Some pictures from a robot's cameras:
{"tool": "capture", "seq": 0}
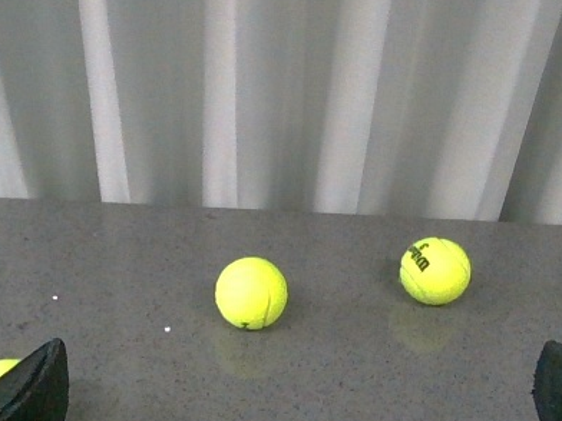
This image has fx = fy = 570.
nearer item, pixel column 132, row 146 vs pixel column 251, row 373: pixel column 251, row 373
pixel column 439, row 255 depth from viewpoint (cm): 56
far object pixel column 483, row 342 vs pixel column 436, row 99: pixel column 436, row 99
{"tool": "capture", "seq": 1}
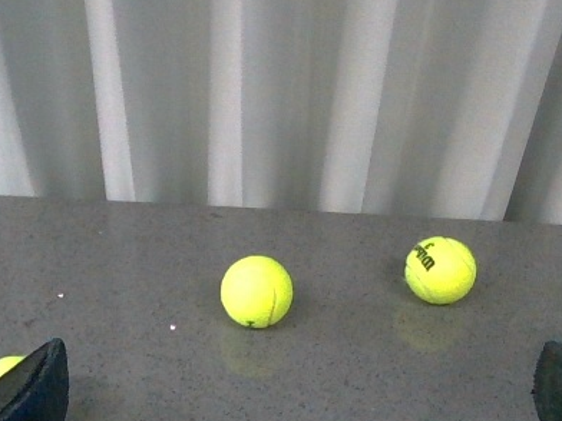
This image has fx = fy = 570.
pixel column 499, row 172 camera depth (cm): 72
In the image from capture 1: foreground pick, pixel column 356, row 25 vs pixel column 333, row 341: pixel column 333, row 341
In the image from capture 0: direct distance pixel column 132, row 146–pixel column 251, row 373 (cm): 34
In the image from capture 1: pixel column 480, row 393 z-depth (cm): 49
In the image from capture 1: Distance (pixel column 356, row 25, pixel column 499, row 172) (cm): 25
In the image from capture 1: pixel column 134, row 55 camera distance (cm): 65
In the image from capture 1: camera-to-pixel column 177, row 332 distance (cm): 52
